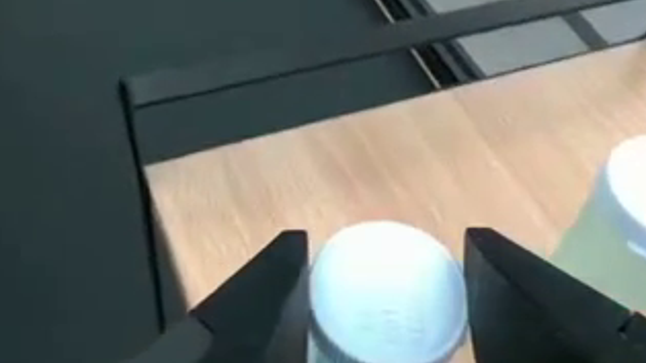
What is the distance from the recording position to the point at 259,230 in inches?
7.16

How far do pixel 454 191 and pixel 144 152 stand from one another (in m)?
0.23

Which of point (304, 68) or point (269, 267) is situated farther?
point (304, 68)

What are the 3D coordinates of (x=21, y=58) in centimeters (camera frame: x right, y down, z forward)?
(-19.1, -7.8, 41.3)

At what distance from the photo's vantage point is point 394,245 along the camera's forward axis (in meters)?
0.11

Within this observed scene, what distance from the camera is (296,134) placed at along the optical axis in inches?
8.04

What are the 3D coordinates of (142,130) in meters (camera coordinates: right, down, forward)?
(-0.107, -0.031, 0.390)

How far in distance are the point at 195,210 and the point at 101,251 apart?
0.578ft

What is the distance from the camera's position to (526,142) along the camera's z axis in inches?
8.38

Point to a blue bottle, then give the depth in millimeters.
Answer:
(368,333), 102 millimeters

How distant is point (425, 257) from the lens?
10.8 centimetres

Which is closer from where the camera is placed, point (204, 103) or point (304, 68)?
point (304, 68)

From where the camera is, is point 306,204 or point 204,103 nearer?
point 306,204

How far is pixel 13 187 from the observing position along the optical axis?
35.6 cm

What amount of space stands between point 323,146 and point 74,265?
18.7 centimetres

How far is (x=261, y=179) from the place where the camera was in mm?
192

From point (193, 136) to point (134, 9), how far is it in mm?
125

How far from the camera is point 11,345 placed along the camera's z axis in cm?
30.5
